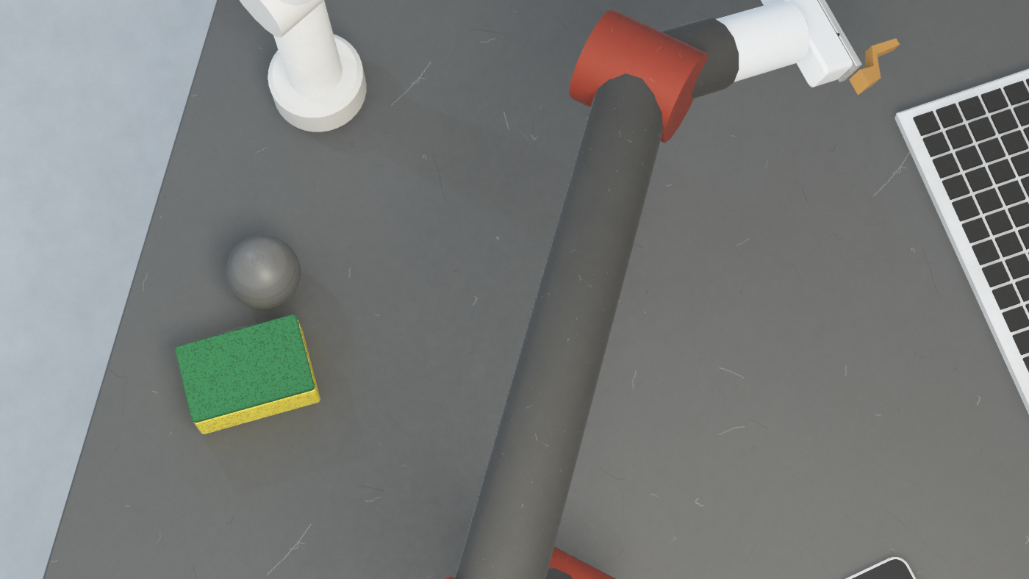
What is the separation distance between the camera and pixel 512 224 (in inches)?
61.56

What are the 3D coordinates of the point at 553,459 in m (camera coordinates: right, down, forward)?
(0.023, 0.101, 1.193)

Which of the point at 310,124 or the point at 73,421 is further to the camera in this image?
the point at 73,421

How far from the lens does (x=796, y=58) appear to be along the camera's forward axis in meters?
1.44

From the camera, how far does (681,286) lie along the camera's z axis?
1541 mm

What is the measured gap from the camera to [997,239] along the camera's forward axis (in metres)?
1.53

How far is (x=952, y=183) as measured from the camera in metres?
1.54

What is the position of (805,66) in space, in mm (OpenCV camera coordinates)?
(211, -162, 1455)

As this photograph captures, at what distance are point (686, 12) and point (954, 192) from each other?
26.1 centimetres

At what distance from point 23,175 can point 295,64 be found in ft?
3.76

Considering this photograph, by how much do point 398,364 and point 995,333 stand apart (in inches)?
17.78

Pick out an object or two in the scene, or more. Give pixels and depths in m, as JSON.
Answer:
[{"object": "sponge", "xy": [247, 374], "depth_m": 1.490}]

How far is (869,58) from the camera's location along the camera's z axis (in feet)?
4.85

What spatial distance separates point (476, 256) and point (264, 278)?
0.17 metres

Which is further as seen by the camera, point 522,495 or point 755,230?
point 755,230

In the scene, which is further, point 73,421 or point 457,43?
point 73,421

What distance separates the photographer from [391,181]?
5.182ft

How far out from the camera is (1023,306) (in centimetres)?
151.1
